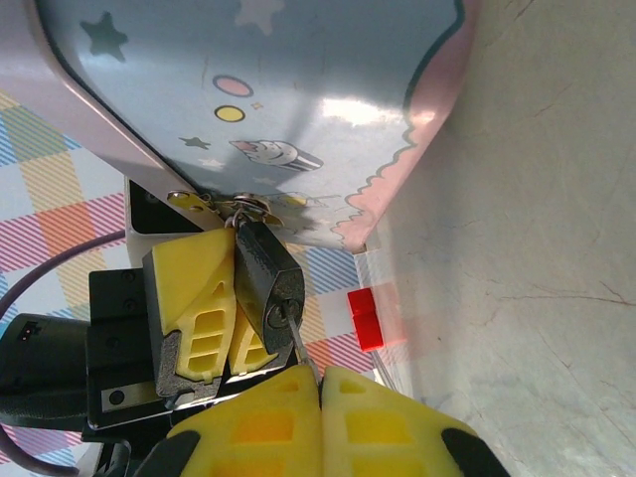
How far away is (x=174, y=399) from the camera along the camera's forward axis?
0.503ft

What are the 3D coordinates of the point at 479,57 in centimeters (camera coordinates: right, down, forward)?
(5.6, -6.2, 13.2)

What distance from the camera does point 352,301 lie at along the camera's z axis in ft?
1.738

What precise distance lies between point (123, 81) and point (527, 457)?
0.206 meters

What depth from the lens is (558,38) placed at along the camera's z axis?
3.74 inches

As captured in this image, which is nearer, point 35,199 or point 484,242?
point 484,242

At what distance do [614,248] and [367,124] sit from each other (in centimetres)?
7.0

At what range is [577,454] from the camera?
0.131 meters

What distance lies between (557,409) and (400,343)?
0.273 meters

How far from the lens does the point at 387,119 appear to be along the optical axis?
2.92 inches

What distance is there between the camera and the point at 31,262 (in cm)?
68.0

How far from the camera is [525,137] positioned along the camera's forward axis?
11.8 centimetres

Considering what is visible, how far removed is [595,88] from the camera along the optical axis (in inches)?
3.47

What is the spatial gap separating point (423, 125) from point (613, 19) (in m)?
0.047

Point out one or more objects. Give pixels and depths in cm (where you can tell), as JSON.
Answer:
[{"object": "key", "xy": [296, 340]}, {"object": "padlock", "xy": [266, 273], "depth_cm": 10.9}]

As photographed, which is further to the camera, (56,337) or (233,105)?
(56,337)

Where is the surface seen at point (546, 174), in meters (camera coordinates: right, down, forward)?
(0.068, -0.019, 0.113)

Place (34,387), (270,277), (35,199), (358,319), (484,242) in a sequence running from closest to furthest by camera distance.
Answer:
(270,277) < (484,242) < (34,387) < (358,319) < (35,199)
